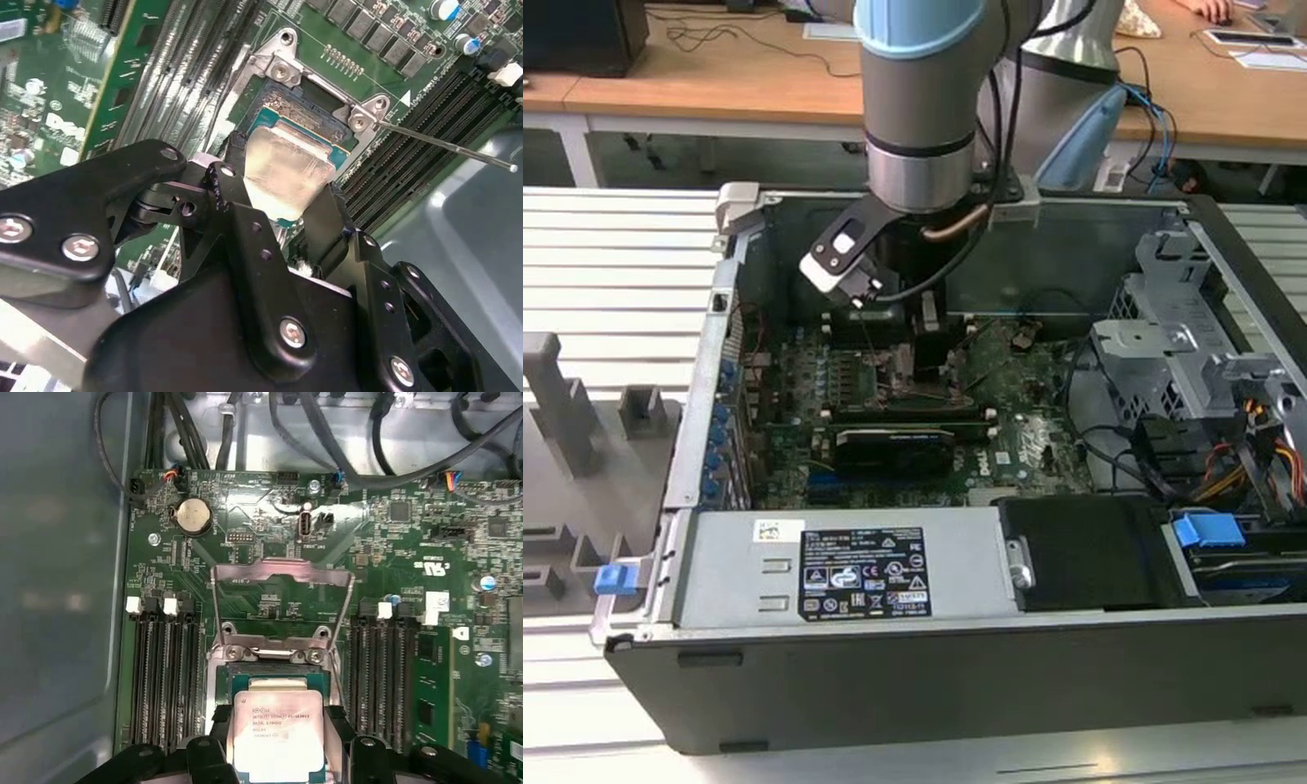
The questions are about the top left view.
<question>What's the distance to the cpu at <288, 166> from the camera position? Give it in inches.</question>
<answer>About 5.7 inches.</answer>
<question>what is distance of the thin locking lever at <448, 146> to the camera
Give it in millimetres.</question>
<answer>About 118 millimetres.</answer>
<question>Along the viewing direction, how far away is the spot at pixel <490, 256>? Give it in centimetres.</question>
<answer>About 14.7 centimetres.</answer>
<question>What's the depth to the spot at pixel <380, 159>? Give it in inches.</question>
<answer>About 6.9 inches.</answer>
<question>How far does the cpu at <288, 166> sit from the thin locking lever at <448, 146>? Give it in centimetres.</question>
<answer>About 6.3 centimetres.</answer>
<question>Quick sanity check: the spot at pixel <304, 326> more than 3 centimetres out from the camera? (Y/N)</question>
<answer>Y.</answer>
